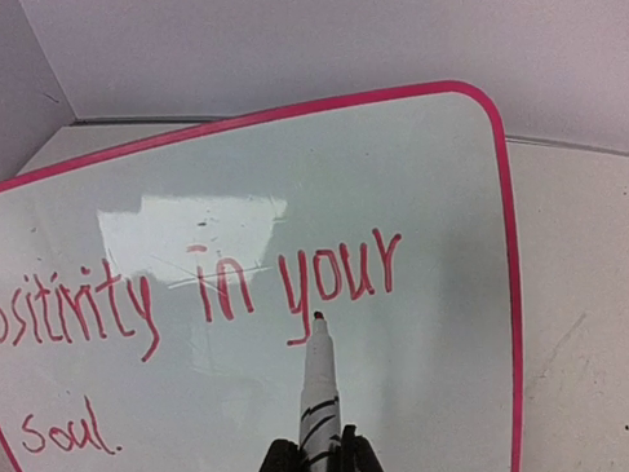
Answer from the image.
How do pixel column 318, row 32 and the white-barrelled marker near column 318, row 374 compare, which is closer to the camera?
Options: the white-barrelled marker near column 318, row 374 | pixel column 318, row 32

the white-barrelled marker near column 318, row 374

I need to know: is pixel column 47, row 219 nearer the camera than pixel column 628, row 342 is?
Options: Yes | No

Yes

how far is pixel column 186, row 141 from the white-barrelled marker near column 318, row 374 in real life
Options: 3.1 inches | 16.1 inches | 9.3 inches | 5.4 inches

5.4 inches

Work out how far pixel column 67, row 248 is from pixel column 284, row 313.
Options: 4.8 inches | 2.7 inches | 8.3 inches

4.8 inches

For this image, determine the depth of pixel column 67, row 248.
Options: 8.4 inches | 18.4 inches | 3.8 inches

8.4 inches

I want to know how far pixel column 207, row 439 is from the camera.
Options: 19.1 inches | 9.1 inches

9.1 inches

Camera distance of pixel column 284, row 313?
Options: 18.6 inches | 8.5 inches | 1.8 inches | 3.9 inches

8.5 inches

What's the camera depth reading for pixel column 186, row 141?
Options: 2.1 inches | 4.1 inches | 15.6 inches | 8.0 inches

8.0 inches

